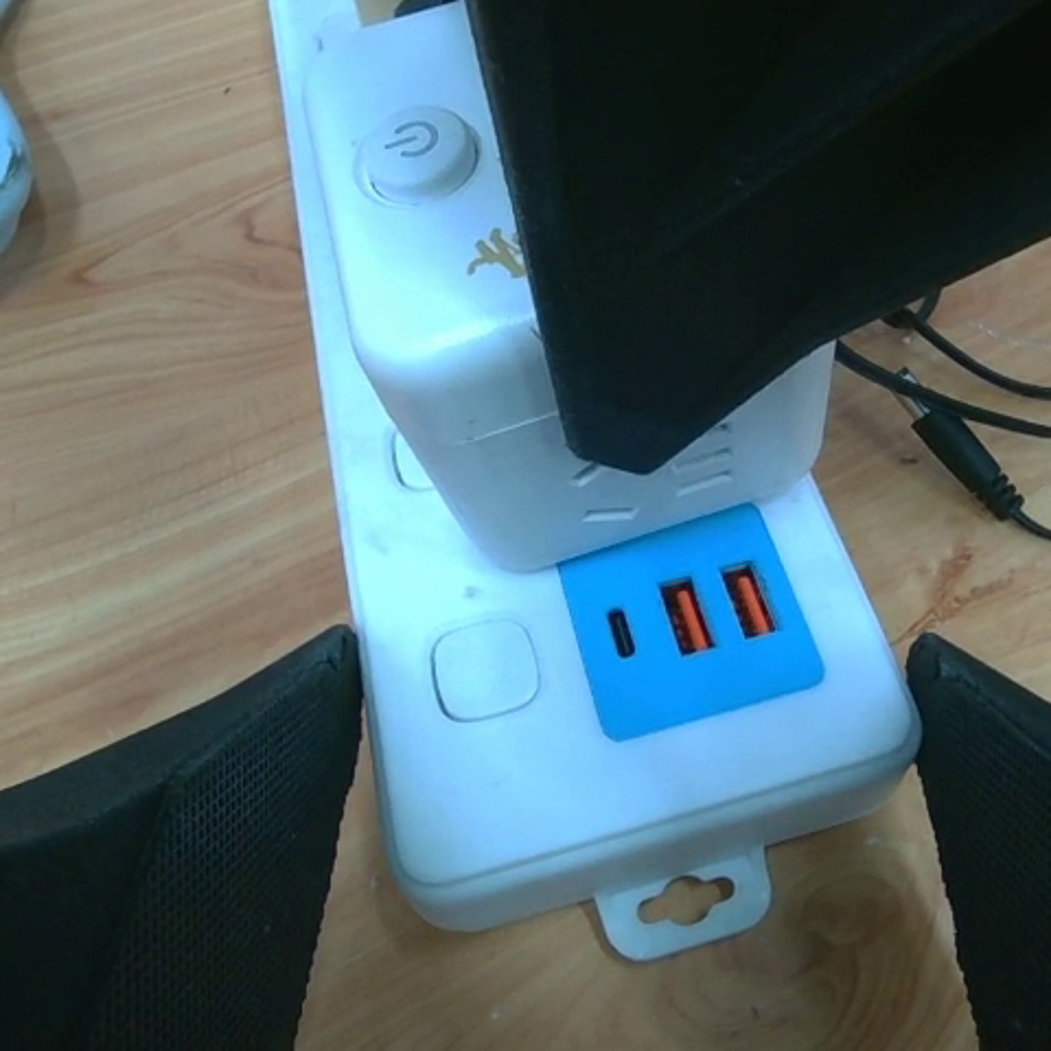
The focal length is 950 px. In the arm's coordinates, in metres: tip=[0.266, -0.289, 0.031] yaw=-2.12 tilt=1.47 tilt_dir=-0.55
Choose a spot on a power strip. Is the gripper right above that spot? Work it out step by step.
Power strip: pixel (561, 804)
Spot straight below the gripper: (647, 652)
Error right in the image ≈ -0.010 m
Error up in the image ≈ -0.027 m
Image right, in the arm's axes = (cos(yaw), sin(yaw)) = (cos(-2.12), sin(-2.12)) = (-0.522, -0.853)
Image up, in the arm's axes = (-sin(yaw), cos(yaw)) = (0.853, -0.522)
Move = error right × image right + error up × image up = -0.010 × (-0.522, -0.853) + (-0.027) × (0.853, -0.522) = (-0.018, 0.023) m
Goal = tip + move = (0.266, -0.289) + (-0.018, 0.023) = (0.248, -0.266) m
Length of the move = √((-0.018)² + 0.023²) = 0.029 m
Lined up (within 0.02 m)? 0.029 ≥ 0.02, so no
